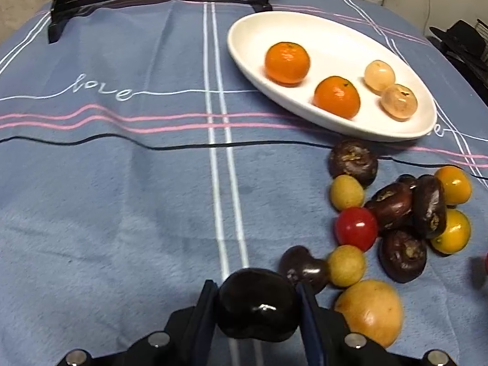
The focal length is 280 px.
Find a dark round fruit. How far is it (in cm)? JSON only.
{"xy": [257, 304], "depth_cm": 10.3}
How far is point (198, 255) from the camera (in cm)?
17.1
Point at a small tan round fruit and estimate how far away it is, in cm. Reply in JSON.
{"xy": [371, 308], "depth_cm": 14.2}
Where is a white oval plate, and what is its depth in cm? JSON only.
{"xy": [338, 50], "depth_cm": 33.1}
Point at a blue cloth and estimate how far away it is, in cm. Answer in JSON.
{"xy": [51, 250], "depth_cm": 14.8}
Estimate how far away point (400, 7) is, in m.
0.888
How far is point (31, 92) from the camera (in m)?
0.209
